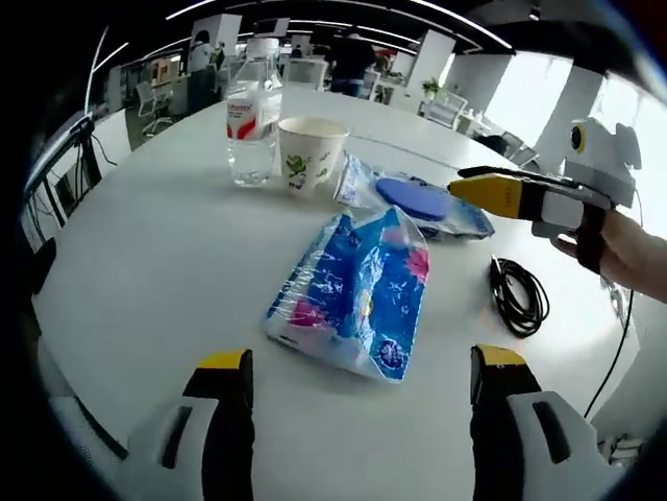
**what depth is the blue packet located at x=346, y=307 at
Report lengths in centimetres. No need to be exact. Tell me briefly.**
Approximately 15 centimetres.

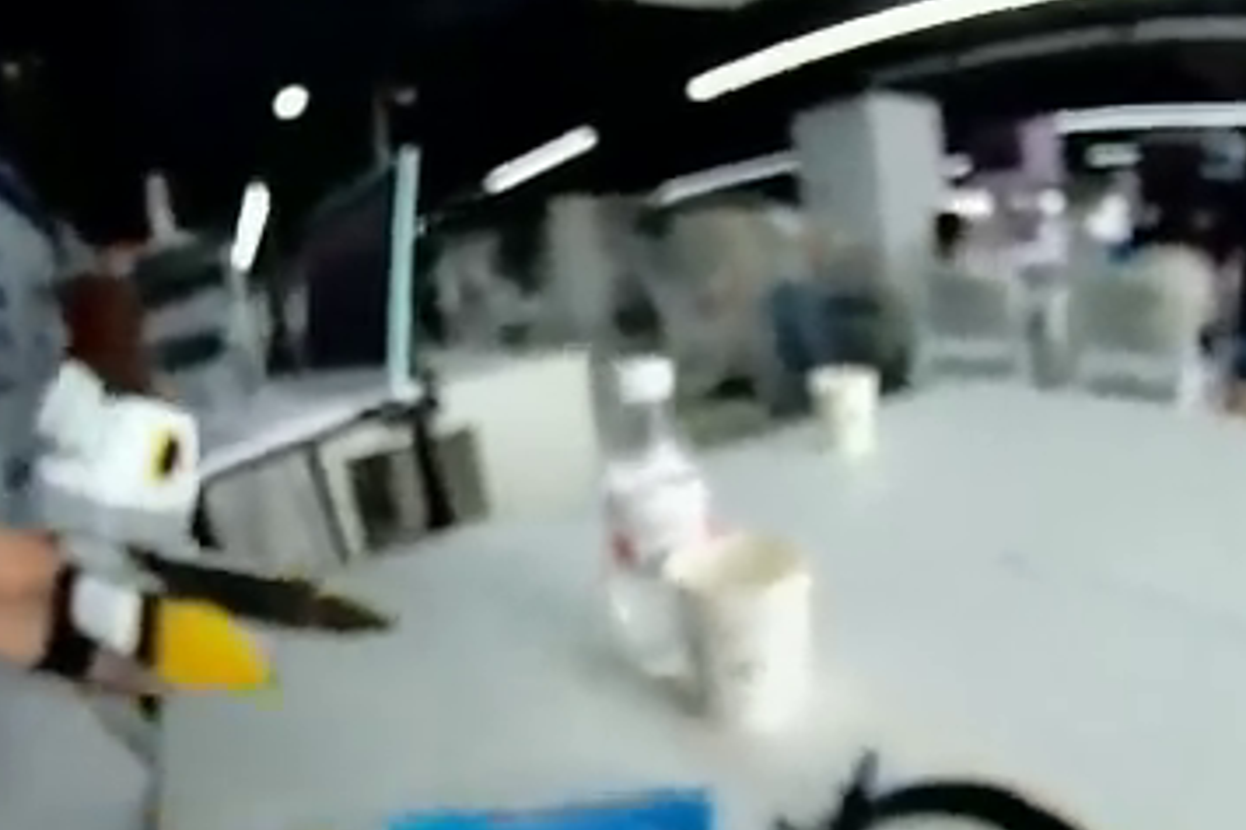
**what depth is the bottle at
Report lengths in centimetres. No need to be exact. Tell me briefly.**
Approximately 39 centimetres.

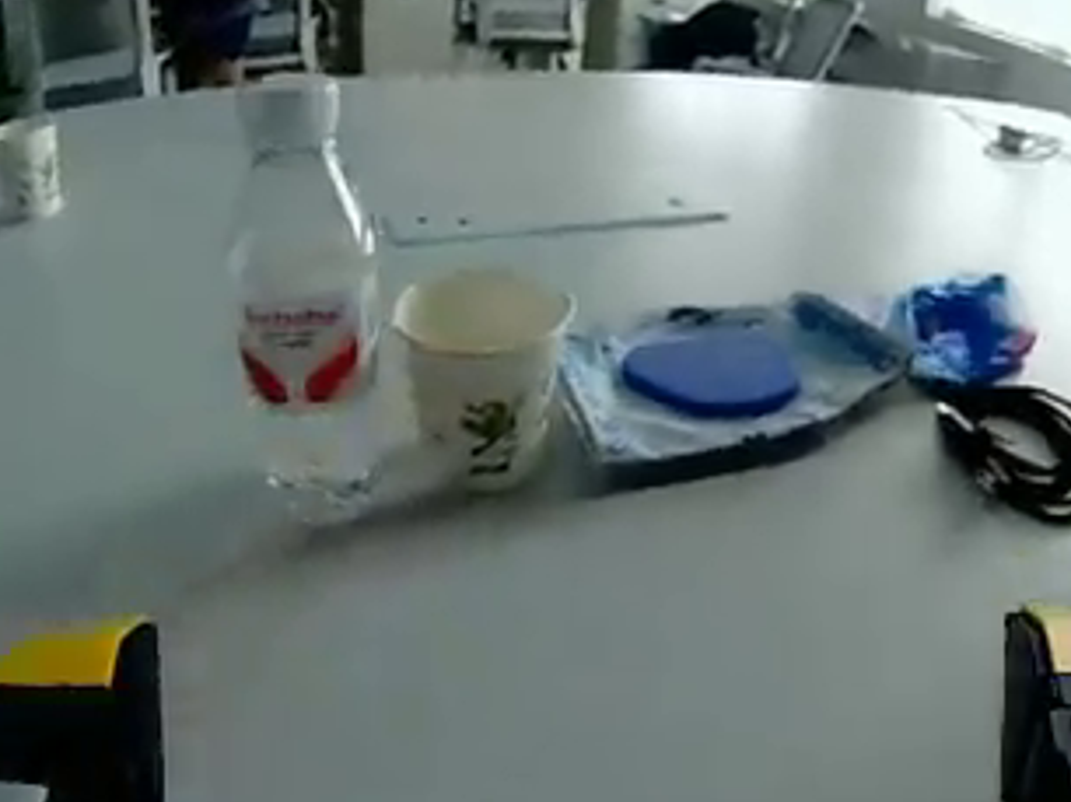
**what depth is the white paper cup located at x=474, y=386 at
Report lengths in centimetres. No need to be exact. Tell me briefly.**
Approximately 28 centimetres.

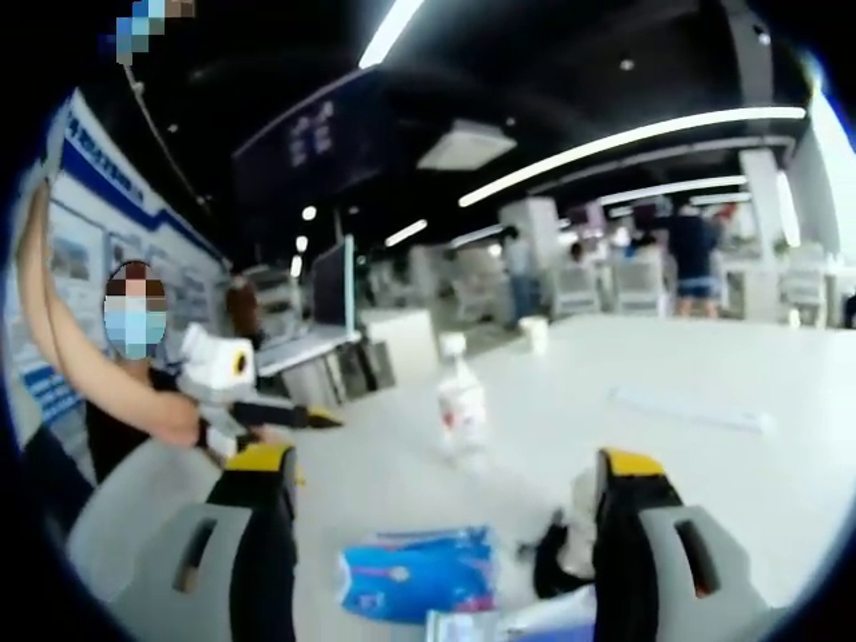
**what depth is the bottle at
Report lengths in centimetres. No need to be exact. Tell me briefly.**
Approximately 33 centimetres.

